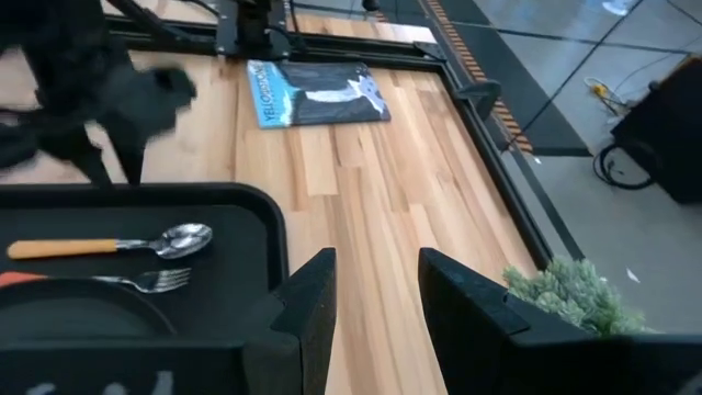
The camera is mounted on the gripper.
[request] Quick sanity check: is the spoon closer than 20 centimetres to the end effector tips? Answer yes or no.
[reply] No
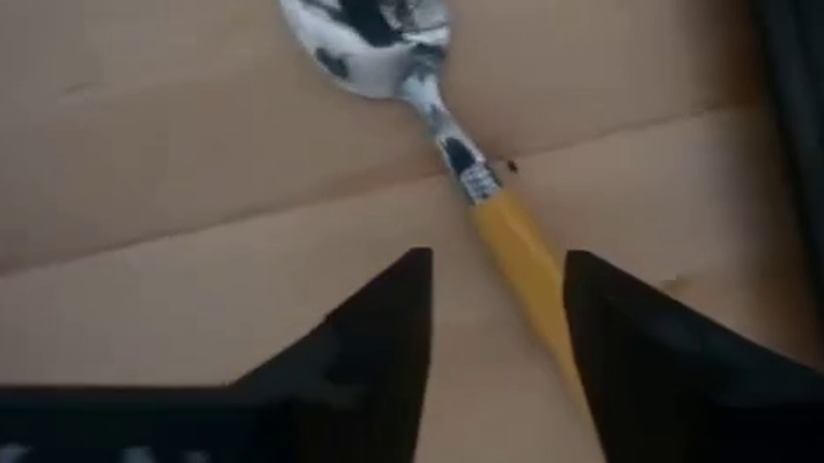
[request] Quick sanity check: is the spoon closer than 5 centimetres to the end effector tips? Answer yes or no.
[reply] No
